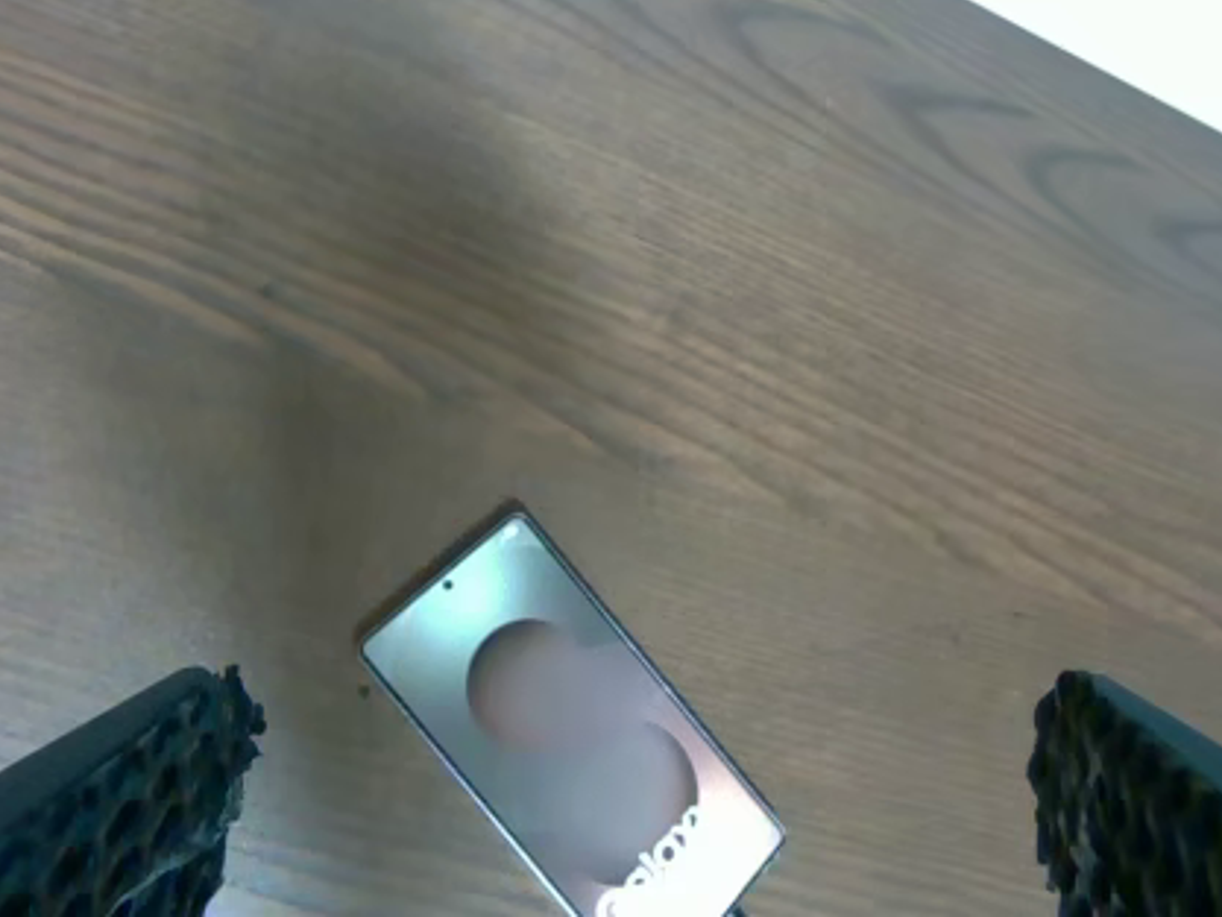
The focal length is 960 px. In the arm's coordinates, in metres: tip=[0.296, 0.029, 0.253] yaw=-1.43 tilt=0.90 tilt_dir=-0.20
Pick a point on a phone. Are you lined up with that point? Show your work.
Phone: pixel (569, 739)
Where the gripper would land if lowered straight down: (343, 754)
Offset right in the image ≈ 0.080 m
Offset up in the image ≈ 0.007 m
Image right, in the arm's axes = (cos(yaw), sin(yaw)) = (cos(-1.43), sin(-1.43)) = (0.140, -0.990)
Image up, in the arm's axes = (-sin(yaw), cos(yaw)) = (0.990, 0.140)
Move = offset right * image right + offset up * image up = 0.080 * (0.140, -0.990) + 0.007 * (0.990, 0.140) = (0.018, -0.078) m
Target = tip + move = (0.296, 0.029) + (0.018, -0.078) = (0.314, -0.049) m
Distance to move = sqrt(0.018^2 + (-0.078)^2) = 0.080 m
Lined up (within 0.02 m)? 0.080 >= 0.02, so no
